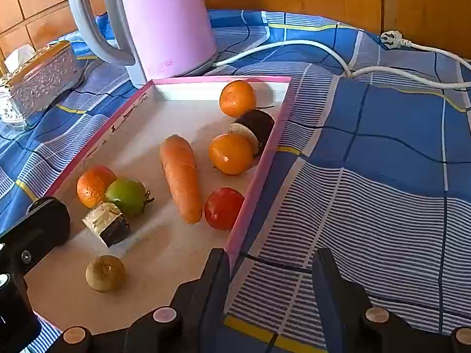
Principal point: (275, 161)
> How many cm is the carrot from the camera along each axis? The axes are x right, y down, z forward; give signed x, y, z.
(-7.5, -1.0, 24.3)
